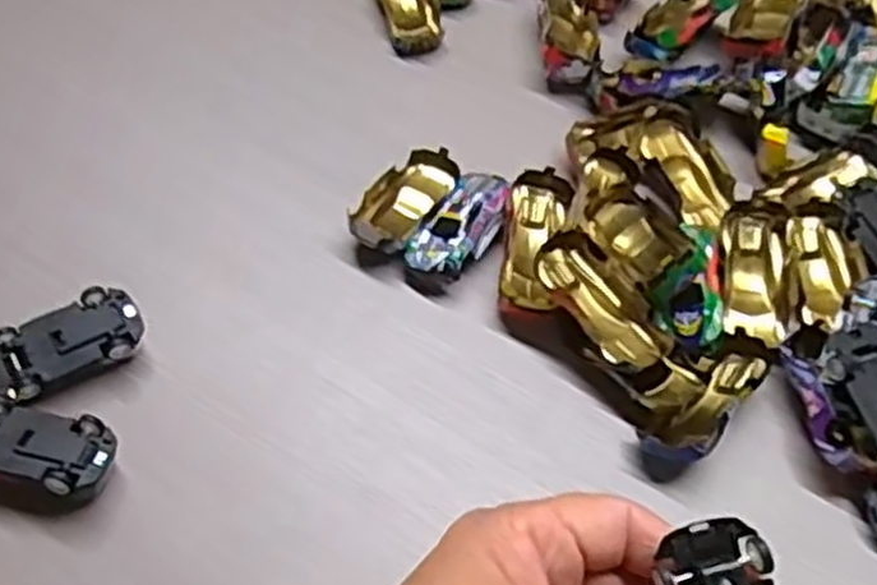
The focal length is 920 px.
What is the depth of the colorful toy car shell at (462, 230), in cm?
41.0
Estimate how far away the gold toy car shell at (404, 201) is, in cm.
42.5
